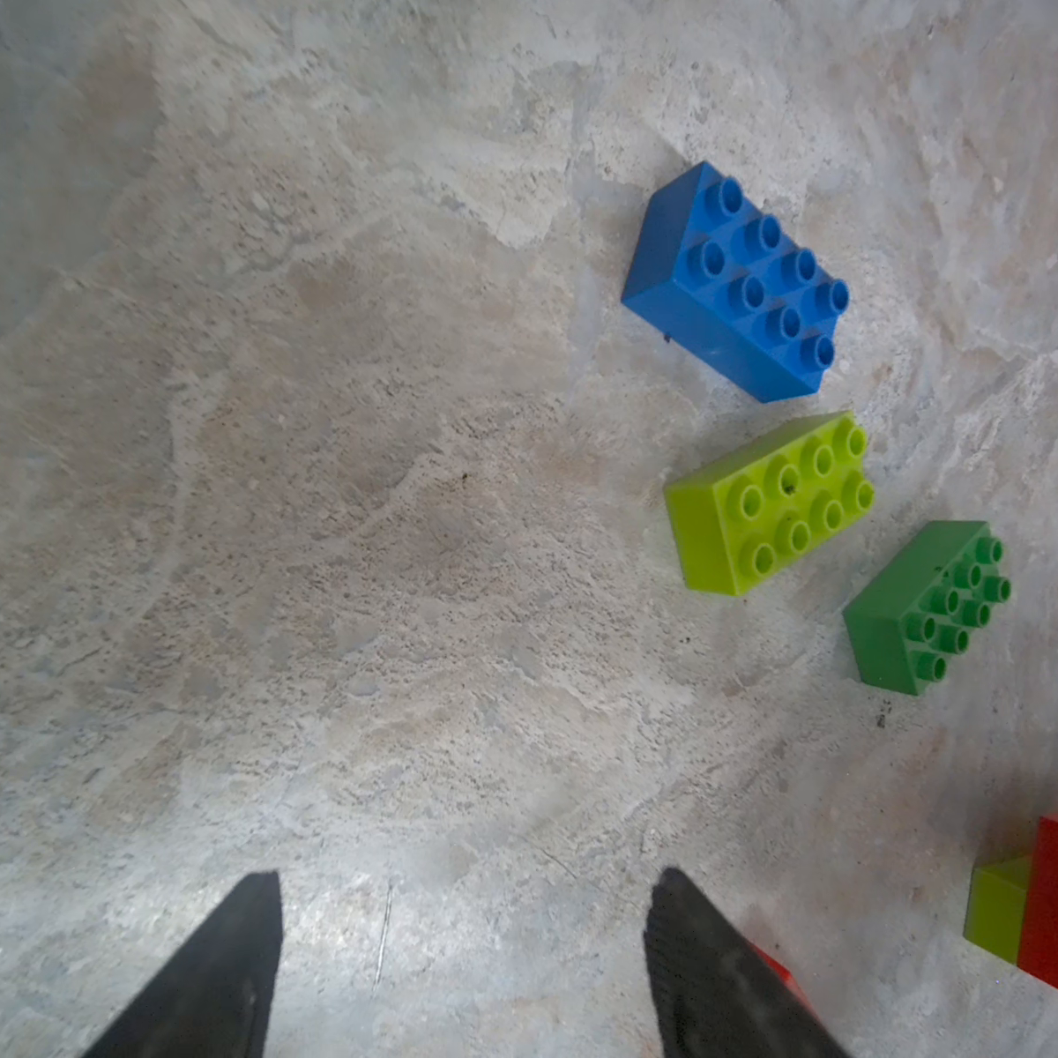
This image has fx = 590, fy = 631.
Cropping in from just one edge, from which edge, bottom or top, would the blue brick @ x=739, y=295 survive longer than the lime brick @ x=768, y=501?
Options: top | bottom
bottom
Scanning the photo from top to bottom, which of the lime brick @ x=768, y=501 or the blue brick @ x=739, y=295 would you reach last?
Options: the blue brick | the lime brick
the lime brick
